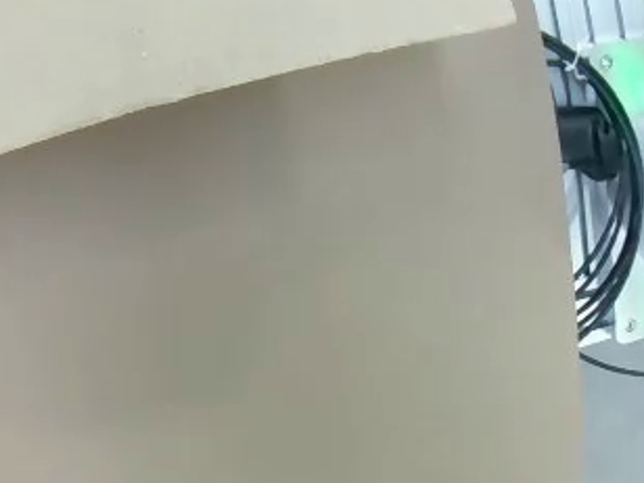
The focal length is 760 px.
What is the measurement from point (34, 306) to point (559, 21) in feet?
1.354

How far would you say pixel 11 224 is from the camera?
0.340 metres

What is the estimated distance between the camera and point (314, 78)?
357mm

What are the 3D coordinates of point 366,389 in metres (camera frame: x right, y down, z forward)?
(0.025, 0.079, 0.401)

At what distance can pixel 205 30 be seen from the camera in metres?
0.230

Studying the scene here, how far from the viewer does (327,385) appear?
395 mm

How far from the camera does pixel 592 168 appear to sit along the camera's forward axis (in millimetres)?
526

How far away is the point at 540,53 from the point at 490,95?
3.7 cm

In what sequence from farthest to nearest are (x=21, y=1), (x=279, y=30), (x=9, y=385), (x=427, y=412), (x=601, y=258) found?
(x=601, y=258), (x=427, y=412), (x=9, y=385), (x=279, y=30), (x=21, y=1)

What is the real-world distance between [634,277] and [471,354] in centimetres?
23.8

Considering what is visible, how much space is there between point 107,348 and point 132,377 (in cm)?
2.0

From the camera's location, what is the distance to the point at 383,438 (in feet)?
1.347

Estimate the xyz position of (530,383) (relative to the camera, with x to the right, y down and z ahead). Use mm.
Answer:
(122, 79, 423)

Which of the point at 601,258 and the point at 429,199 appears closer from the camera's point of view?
the point at 429,199

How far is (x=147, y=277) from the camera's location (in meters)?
0.361

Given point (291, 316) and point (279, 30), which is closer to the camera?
point (279, 30)

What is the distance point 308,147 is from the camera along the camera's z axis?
1.194 feet

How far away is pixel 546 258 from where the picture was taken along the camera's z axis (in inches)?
16.00

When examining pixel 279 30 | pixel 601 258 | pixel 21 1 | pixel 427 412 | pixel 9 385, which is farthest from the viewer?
pixel 601 258

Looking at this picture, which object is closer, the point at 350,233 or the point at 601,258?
the point at 350,233

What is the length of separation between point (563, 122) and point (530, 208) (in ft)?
0.495

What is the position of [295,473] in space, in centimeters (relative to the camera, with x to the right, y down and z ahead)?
(-1.3, 12.7, 40.3)

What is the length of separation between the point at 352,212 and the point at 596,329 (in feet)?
1.045
